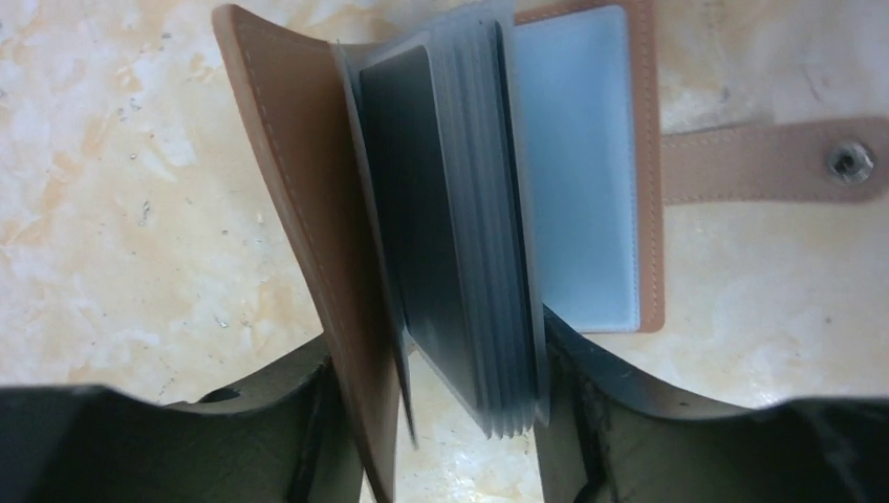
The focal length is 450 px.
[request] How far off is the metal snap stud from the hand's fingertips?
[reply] around 13 cm
